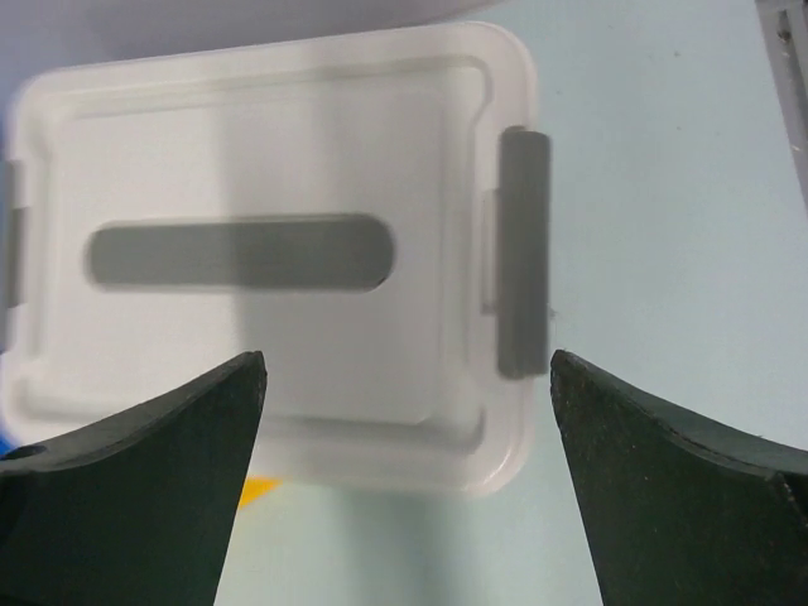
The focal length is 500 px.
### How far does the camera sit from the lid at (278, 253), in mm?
243mm

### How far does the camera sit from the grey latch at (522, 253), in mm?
218mm

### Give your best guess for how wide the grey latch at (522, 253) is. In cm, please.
2.2cm

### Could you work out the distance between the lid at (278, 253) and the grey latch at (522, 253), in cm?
11.7cm

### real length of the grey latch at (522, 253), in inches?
4.3in

